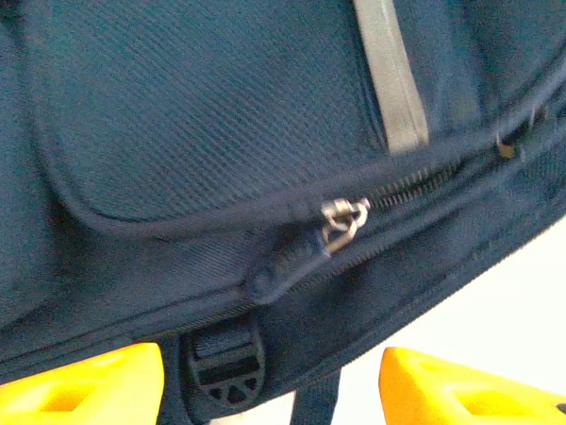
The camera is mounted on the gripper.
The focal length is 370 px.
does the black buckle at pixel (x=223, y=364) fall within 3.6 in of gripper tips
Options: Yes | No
Yes
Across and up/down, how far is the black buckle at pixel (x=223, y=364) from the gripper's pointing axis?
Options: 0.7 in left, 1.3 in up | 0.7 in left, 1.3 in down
0.7 in left, 1.3 in down
